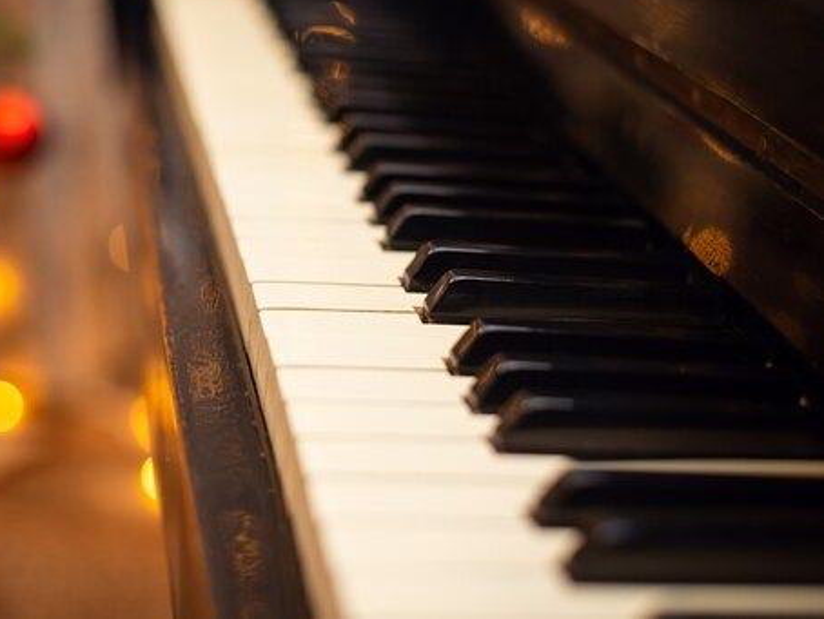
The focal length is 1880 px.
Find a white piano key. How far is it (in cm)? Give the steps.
Location: (385, 420)
Opposite edges: (287, 416), (494, 422)
Span in pixels = √((494 − 287)² + (422 − 416)²) = 207 px
True span ≈ 5.1 cm
Depth = focal length × true span ÷ span in pixels = 1880 × 5.1 ÷ 207 = 46.3 cm
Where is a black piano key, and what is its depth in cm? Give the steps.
Location: (627, 376)
Opposite edges: (478, 376), (804, 387)
Span in pixels = √((804 − 478)² + (387 − 376)²) = 326 px
True span ≈ 8.2 cm
Depth = focal length × true span ÷ span in pixels = 1880 × 8.2 ÷ 326 = 47.3 cm
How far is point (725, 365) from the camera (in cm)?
49.1
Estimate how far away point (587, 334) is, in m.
0.489
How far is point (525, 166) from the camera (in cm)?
62.7
